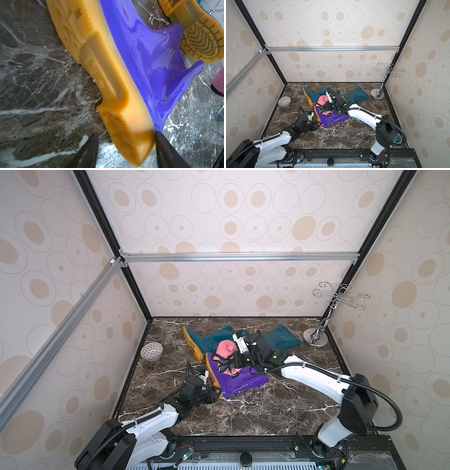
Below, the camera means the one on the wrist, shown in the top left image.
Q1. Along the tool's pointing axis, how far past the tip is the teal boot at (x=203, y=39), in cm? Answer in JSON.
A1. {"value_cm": 20.0}

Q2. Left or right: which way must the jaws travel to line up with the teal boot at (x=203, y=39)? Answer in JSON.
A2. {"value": "right"}

